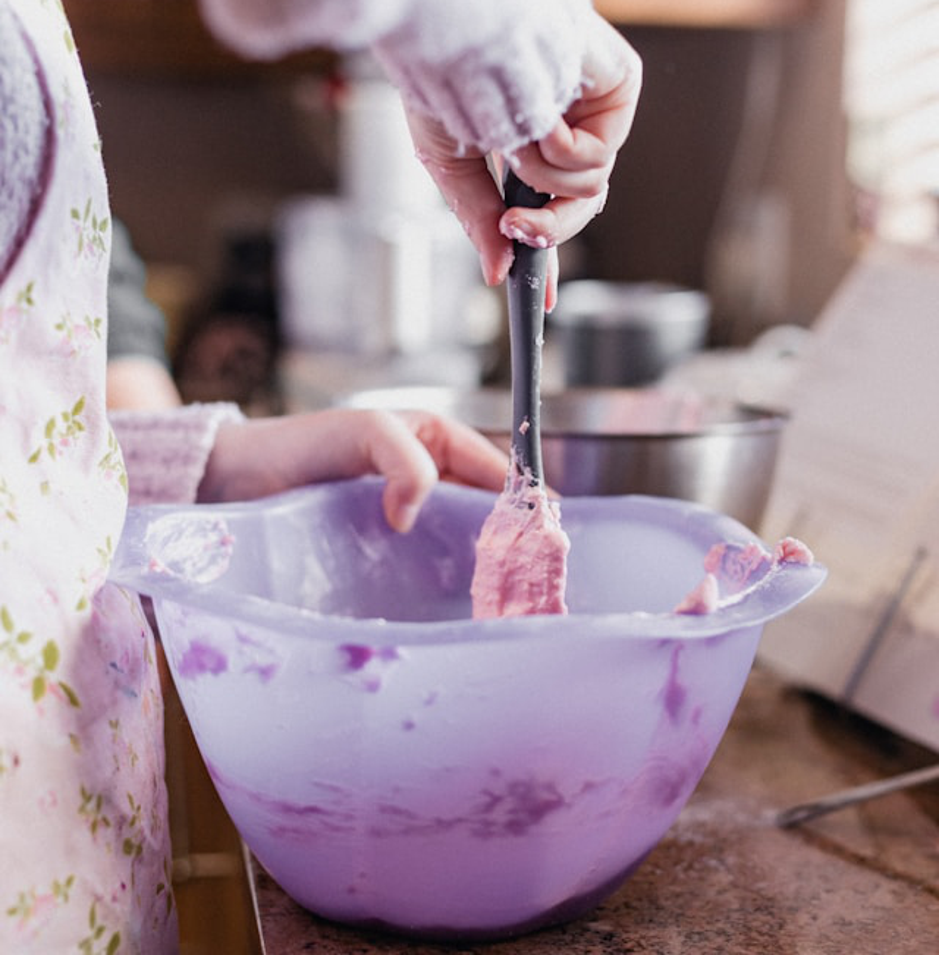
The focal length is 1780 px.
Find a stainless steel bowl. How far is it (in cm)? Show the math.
Location: (628, 440)
Endpoints: (346, 396), (773, 467)
Span in pixels = √((773 − 346)² + (467 − 396)²) = 433 px
Real span ≈ 24.1 cm
Distance from the camera = focal length × real span / span in pixels = 1780 × 24.1 / 433 = 99.1 cm
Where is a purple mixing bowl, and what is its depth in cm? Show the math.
Location: (448, 696)
Endpoints: (172, 666), (724, 719)
Span in pixels = √((724 − 172)² + (719 − 666)²) = 555 px
Real span ≈ 21.8 cm
Distance from the camera = focal length × real span / span in pixels = 1780 × 21.8 / 555 = 69.9 cm
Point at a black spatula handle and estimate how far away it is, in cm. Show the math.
Location: (527, 335)
Endpoints: (506, 167), (536, 478)
Span in pixels = √((536 − 506)² + (478 − 167)²) = 312 px
Real span ≈ 13.1 cm
Distance from the camera = focal length × real span / span in pixels = 1780 × 13.1 / 312 = 74.7 cm
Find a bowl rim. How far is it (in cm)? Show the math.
Location: (468, 630)
Endpoints: (116, 571), (820, 583)
Span in pixels = √((820 − 116)² + (583 − 571)²) = 704 px
Real span ≈ 26.9 cm
Distance from the camera = focal length × real span / span in pixels = 1780 × 26.9 / 704 = 68.0 cm
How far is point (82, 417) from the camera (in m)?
0.729
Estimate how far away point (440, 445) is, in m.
0.942
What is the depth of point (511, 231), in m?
0.712
